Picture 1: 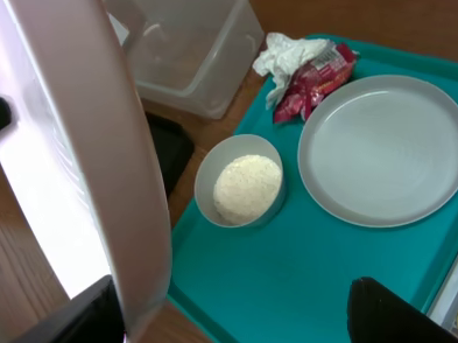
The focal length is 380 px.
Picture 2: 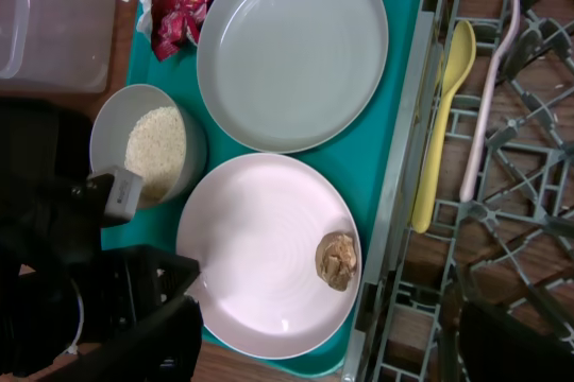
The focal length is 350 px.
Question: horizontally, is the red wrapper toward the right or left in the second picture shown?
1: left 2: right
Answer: 1

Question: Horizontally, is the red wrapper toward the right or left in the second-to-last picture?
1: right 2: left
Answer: 1

